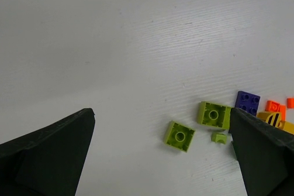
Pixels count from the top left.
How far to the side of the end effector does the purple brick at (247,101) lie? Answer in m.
Right 0.118 m
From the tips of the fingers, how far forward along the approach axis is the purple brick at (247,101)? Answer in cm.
11.0 cm
